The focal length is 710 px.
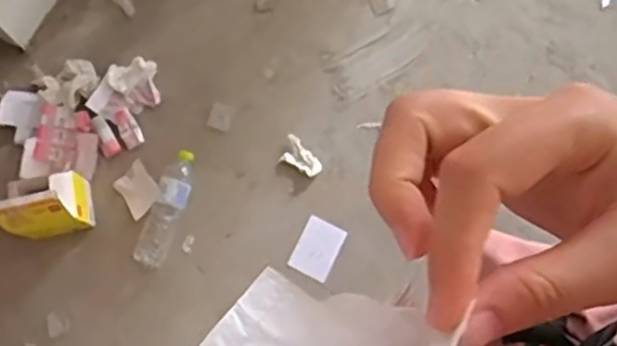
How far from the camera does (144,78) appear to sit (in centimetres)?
152.4

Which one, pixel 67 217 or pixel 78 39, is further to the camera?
pixel 78 39

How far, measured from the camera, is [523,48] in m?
1.623

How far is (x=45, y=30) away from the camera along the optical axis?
1562 millimetres

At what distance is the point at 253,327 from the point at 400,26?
1.550m

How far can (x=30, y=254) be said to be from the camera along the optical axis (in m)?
1.462

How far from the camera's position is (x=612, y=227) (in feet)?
0.706

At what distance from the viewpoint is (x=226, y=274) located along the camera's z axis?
1.481m

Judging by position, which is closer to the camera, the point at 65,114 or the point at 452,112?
the point at 452,112

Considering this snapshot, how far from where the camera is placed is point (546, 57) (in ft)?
5.324

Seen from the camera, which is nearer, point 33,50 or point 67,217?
point 67,217

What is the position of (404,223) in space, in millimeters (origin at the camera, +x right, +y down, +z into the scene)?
(29, 15, 217)

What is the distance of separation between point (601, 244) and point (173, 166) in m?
1.327

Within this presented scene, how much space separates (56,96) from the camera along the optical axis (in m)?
1.471

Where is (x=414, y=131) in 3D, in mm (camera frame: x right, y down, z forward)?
(33, -13, 223)

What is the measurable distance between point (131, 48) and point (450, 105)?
1.440 m

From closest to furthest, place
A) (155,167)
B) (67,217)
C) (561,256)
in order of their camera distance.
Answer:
(561,256) < (67,217) < (155,167)

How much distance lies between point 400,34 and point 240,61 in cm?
40.6

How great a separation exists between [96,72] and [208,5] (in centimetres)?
29.6

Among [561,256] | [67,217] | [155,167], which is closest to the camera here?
[561,256]

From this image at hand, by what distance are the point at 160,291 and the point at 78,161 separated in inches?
12.72

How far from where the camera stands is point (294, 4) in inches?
64.12

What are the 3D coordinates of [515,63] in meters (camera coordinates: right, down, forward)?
(0.463, -0.246, 1.619)
